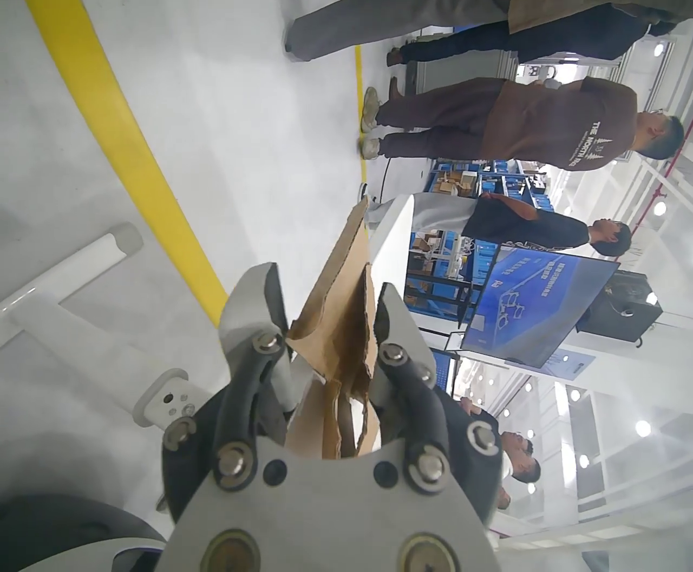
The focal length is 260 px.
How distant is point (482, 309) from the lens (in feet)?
8.035

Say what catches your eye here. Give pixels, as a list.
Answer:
- carton (342, 270)

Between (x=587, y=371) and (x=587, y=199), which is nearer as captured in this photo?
(x=587, y=371)

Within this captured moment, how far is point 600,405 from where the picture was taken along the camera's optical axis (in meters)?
3.935

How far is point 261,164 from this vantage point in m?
0.926

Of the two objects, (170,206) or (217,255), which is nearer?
(170,206)

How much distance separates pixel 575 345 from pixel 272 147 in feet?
12.418

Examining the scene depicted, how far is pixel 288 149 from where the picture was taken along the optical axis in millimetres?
1040

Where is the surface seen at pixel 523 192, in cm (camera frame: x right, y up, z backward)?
(356.0, 182.7, -463.0)

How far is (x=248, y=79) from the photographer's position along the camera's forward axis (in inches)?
30.94

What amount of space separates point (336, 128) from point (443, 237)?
229.8cm

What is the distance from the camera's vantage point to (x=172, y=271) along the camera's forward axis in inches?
27.60

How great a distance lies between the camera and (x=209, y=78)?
0.670 meters

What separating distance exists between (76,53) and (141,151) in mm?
202

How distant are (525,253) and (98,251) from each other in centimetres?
242.5

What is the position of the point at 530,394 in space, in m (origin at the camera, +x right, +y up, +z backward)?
(4.303, -2.234, -5.361)

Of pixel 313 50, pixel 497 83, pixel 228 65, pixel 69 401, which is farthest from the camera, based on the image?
pixel 497 83

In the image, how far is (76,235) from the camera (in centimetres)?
49.1
